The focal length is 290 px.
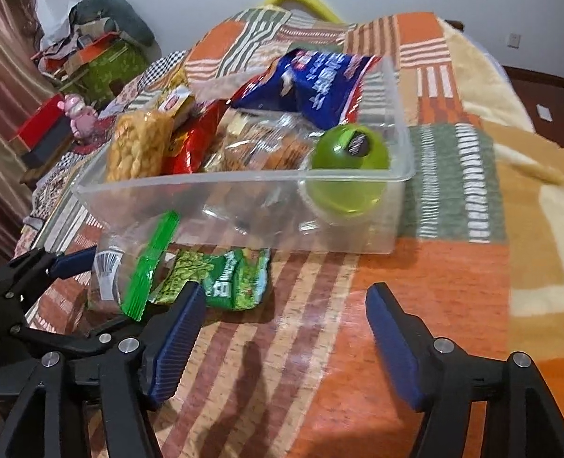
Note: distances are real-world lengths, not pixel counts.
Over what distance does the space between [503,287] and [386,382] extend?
9.0 cm

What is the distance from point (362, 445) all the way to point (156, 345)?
104mm

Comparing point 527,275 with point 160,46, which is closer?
point 527,275

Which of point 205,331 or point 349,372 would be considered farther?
point 205,331

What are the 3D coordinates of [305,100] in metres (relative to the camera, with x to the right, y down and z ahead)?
(0.016, -0.090, 0.190)

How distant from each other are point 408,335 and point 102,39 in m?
1.870

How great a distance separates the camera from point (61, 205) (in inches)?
12.43

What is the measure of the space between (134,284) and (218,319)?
0.057 m

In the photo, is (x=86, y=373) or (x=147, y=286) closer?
(x=86, y=373)

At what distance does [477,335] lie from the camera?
4.86 inches

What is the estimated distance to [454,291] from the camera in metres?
0.144

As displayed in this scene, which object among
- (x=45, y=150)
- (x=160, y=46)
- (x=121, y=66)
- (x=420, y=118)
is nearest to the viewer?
(x=420, y=118)

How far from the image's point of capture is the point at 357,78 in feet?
0.626

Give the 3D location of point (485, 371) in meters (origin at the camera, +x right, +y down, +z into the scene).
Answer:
(0.060, 0.043, 0.063)

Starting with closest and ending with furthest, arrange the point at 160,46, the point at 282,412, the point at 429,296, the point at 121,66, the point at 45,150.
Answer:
1. the point at 282,412
2. the point at 429,296
3. the point at 45,150
4. the point at 121,66
5. the point at 160,46

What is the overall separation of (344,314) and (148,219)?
15.5cm

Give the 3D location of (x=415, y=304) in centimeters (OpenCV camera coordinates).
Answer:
(7.5, 4.4, 14.8)

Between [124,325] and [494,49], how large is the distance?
74.30 inches

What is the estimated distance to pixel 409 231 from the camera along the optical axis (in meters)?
0.179

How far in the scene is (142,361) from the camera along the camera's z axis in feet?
0.234

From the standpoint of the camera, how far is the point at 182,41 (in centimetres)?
140.8

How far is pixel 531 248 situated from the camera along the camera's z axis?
0.451 feet

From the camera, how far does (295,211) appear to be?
15.8 centimetres
